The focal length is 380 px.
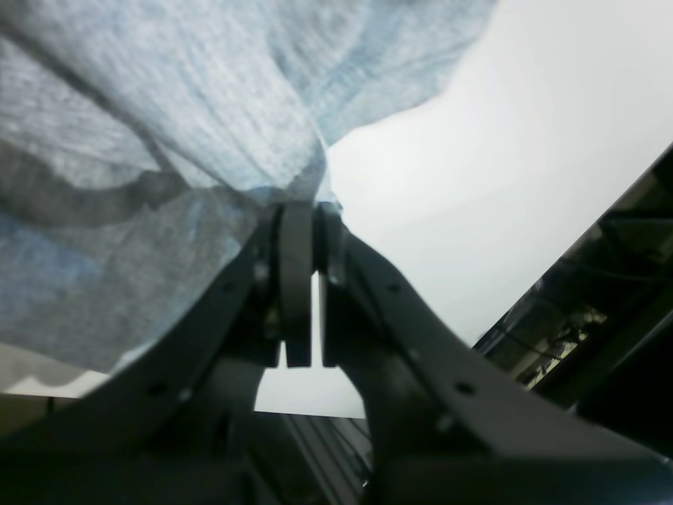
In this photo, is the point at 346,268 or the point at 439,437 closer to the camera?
the point at 439,437

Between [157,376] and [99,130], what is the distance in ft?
0.280

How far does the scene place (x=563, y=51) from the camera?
0.202m

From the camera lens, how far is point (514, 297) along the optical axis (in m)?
0.405

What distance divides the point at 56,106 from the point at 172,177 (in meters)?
0.035

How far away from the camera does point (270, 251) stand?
0.094 meters

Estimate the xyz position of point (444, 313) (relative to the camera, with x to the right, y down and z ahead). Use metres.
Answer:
(0.091, 0.052, 0.328)

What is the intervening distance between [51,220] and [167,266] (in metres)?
0.038

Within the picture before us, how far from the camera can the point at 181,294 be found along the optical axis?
148 millimetres

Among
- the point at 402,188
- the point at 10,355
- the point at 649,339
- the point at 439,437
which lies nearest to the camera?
the point at 439,437

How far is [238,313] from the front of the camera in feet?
0.252

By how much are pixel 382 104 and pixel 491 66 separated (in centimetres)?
6.8

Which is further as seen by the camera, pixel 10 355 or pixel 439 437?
pixel 10 355

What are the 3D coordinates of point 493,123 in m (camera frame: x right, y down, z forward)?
(0.084, -0.069, 0.207)

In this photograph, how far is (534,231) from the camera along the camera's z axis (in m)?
0.325

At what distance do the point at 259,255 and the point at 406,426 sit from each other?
49 mm

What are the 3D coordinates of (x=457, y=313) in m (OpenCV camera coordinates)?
(0.108, 0.055, 0.346)

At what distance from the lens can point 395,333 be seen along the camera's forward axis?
2.76 inches

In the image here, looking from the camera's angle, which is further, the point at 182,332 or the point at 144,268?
the point at 144,268

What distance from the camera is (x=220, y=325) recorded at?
0.072m

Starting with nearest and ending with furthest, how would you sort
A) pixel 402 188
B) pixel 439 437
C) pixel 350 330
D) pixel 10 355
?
pixel 439 437
pixel 350 330
pixel 10 355
pixel 402 188

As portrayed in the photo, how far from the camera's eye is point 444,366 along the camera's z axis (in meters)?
0.063

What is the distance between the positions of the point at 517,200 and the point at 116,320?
0.257m
